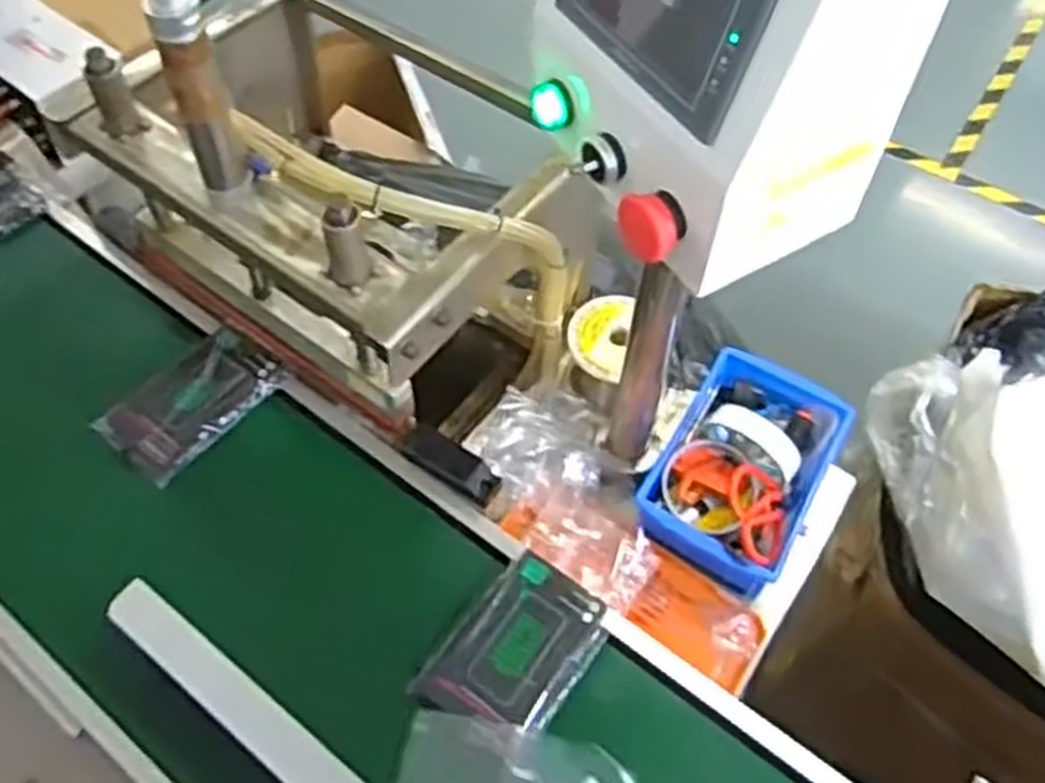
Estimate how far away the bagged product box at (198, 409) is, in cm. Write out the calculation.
Endpoints: (123, 461), (254, 351)
True span: about 15.6 cm
Span in pixels = sqrt((254 - 123)^2 + (461 - 351)^2) = 171 px
Focal length: about 910 px
Distance = focal length * true span / span in pixels = 910 * 15.6 / 171 = 83.0 cm
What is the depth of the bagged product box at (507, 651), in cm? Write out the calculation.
Endpoints: (552, 565), (439, 711)
True span: about 14.0 cm
Span in pixels = sqrt((552 - 439)^2 + (711 - 565)^2) = 185 px
Distance = focal length * true span / span in pixels = 910 * 14.0 / 185 = 68.9 cm
